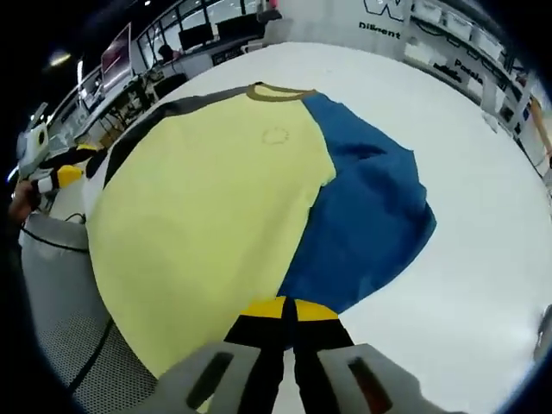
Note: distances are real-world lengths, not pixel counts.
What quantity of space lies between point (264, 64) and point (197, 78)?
242 millimetres

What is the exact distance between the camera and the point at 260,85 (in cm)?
29.6

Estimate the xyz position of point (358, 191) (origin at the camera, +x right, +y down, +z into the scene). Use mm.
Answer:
(66, -22, 157)

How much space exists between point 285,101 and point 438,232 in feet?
0.930

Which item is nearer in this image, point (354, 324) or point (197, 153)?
point (354, 324)

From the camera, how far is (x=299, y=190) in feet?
0.532

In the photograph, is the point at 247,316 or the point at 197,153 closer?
the point at 247,316

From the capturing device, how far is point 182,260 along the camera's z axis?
0.476 ft

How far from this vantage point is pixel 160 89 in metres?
1.548

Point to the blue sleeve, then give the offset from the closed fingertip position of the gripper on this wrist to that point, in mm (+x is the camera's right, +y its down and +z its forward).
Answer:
[366,216], offset (59, -55, 21)

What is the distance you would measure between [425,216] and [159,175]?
32.1cm

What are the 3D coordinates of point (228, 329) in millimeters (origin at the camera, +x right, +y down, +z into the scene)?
(-44, 87, 113)

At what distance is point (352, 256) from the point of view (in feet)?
0.443

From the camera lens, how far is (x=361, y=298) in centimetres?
12.1

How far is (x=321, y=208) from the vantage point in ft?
0.499

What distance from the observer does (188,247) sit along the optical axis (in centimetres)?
15.0

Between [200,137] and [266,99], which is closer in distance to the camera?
[200,137]

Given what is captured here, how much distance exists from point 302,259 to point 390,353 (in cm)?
11.1
